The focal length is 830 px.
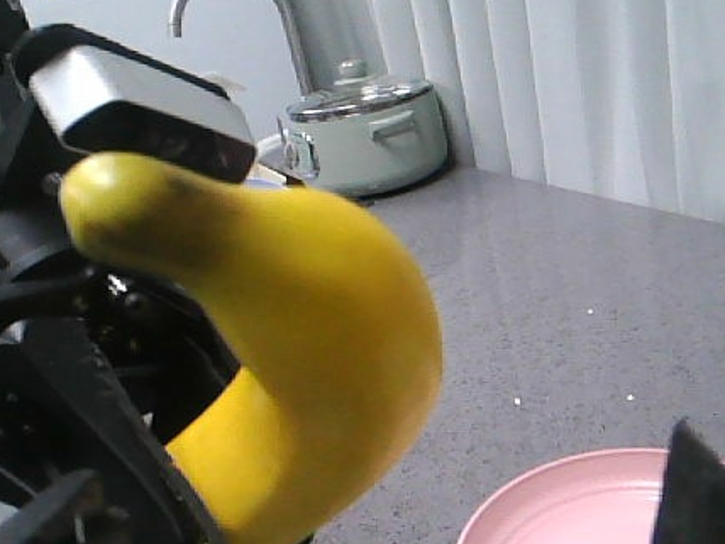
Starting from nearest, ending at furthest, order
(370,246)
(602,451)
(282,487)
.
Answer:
(370,246)
(282,487)
(602,451)

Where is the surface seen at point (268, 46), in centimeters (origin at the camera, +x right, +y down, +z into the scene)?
(-20.7, -49.5, 185.8)

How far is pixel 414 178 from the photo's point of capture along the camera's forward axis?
51.40 inches

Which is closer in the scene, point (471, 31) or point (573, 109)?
point (573, 109)

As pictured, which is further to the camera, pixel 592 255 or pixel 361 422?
pixel 592 255

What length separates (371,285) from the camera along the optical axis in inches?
6.30

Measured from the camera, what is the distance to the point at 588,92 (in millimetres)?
1023

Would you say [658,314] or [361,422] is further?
[658,314]

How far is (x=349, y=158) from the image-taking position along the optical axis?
51.09 inches

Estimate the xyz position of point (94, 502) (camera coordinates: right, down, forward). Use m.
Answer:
(-0.034, 0.029, 0.105)

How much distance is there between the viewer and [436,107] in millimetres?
1328

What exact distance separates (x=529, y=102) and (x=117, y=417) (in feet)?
3.35

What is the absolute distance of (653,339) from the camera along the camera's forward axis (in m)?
0.71

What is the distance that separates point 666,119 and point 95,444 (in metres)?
0.85

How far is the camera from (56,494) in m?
0.10

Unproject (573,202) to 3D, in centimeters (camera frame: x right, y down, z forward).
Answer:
(27.0, -8.9, 107.0)

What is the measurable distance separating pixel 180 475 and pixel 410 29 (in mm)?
1241

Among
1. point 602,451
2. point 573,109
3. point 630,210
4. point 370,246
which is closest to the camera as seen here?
point 370,246

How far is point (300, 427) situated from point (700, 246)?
30.53 inches

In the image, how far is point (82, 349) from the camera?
0.22 meters

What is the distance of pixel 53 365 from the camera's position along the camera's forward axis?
208 mm

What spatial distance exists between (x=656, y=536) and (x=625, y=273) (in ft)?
2.48

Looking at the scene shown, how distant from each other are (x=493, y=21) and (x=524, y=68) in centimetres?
8.2
